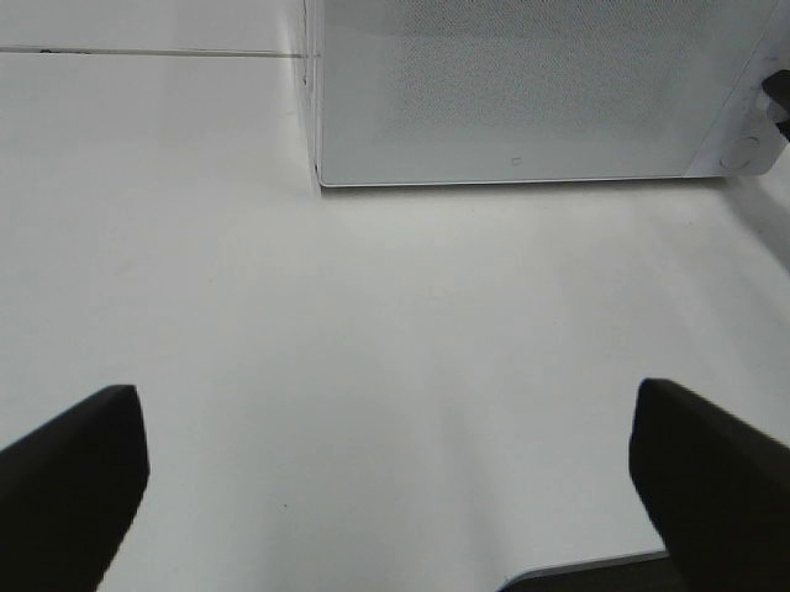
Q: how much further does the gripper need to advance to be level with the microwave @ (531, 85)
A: 378mm.
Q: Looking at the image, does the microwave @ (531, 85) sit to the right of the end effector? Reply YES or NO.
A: YES.
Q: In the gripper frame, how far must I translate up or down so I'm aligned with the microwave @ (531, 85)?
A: Move 38mm up.
